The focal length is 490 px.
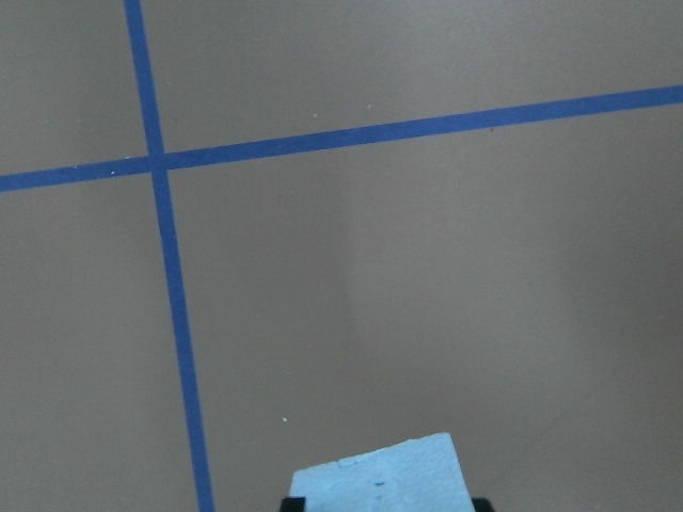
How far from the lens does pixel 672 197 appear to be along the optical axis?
28.0 centimetres

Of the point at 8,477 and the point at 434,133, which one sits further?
the point at 8,477

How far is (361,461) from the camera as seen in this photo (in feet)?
0.549

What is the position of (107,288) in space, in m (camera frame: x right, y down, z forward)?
(-0.146, 0.021, 0.306)

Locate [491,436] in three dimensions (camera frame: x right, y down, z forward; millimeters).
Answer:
(90, 110, 296)

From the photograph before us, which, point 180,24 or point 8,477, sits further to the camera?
point 8,477

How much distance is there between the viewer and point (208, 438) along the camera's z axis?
0.308 m

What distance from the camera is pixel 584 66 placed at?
279mm

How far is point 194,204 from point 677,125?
283 mm

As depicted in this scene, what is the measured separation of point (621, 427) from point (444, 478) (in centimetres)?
19.4

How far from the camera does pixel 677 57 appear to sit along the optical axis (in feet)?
0.905

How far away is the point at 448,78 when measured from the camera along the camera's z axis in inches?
11.21

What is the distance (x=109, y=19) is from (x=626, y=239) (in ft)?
1.092

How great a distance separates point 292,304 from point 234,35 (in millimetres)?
164

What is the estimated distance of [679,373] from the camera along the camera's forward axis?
0.937 feet

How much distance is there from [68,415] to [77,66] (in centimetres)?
21.8

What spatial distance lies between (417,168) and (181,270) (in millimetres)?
156

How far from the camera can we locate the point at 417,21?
284 mm

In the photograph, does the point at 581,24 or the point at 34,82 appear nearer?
the point at 581,24

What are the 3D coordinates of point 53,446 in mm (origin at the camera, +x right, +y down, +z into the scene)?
(-185, 124, 315)

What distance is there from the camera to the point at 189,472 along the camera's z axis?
0.310 m
